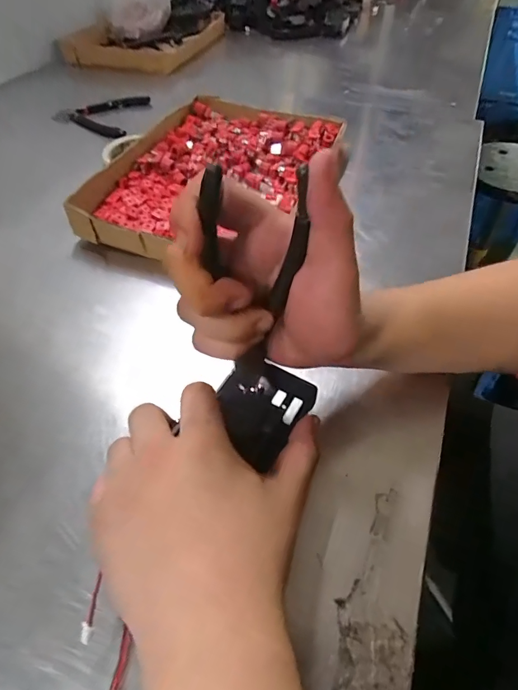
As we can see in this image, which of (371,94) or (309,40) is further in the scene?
(309,40)

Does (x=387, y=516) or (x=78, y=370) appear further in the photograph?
(x=78, y=370)

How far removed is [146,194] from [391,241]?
28.3 centimetres

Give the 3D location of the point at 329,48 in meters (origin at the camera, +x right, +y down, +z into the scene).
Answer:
(0.164, -0.686, 0.946)

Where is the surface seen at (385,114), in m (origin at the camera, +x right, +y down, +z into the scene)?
(0.197, -0.357, 0.635)

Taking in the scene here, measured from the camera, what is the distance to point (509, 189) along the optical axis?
3.465ft

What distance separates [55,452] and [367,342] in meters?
0.636

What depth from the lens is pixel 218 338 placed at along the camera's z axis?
22.8 centimetres

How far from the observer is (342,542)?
0.251 metres

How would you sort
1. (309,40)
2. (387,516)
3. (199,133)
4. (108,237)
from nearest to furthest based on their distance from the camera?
1. (387,516)
2. (108,237)
3. (199,133)
4. (309,40)

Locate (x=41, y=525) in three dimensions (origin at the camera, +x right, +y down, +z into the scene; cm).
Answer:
(-34.2, 28.4, 64.2)

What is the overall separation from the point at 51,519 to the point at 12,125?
0.668 meters

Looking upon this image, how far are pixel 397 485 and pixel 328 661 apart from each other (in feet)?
0.359

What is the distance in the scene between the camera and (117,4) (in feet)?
2.946

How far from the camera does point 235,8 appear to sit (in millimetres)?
956

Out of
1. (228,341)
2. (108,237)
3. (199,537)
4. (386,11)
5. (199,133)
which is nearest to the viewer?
(199,537)

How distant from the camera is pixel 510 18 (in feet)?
5.280

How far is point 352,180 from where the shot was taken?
1.628 feet

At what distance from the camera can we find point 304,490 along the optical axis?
0.742 feet

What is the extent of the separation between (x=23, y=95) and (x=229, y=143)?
0.450 m

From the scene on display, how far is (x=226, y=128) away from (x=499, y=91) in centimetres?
176.7

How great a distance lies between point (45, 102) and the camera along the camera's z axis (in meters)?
0.743

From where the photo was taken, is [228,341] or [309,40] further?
[309,40]
